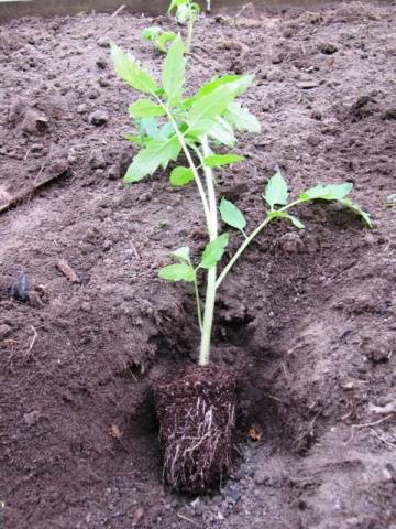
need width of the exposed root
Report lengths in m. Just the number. 0.054
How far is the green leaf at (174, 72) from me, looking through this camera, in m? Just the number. 0.743
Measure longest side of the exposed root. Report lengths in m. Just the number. 0.093
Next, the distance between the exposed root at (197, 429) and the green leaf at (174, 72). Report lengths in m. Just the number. 0.278
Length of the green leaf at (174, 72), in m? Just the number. 0.056
